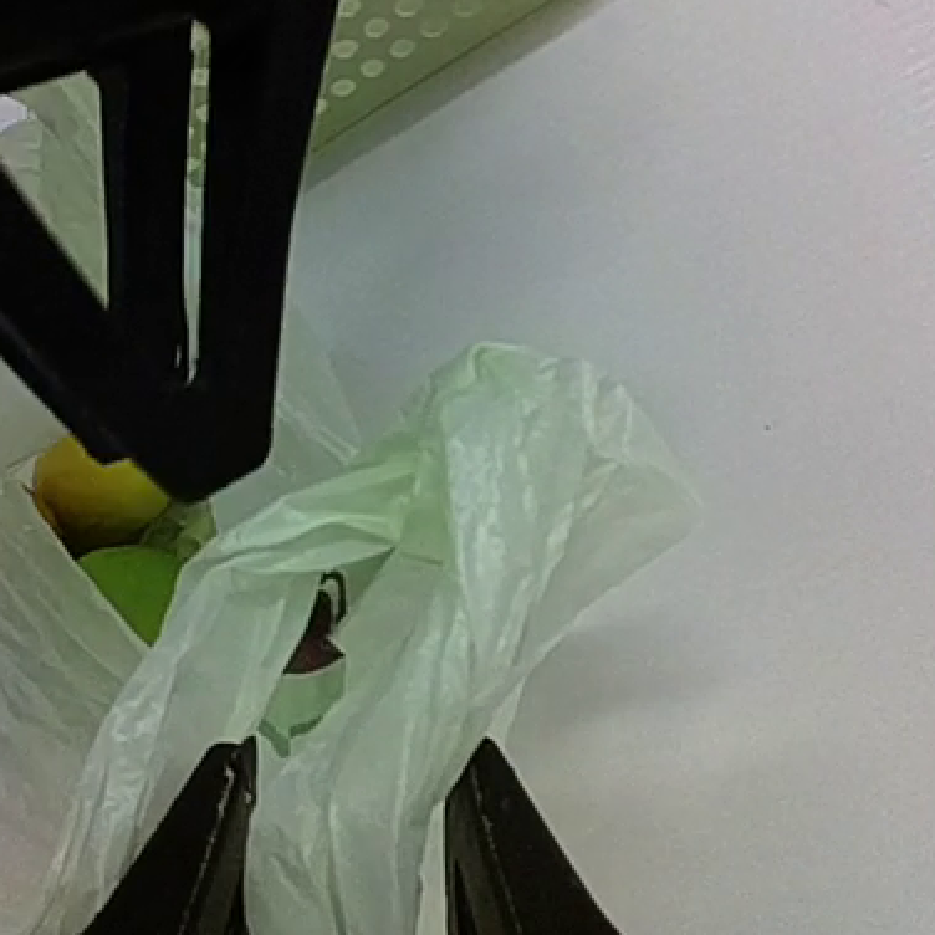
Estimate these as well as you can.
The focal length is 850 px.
### Where, left or right, would the yellow fruit located at [95, 506] be in a left-right mirrored copy of the picture?
right

### To move the yellow fruit located at [95, 506] toward the frame edge it is already nearest, should the wrist yaw right or left?
right

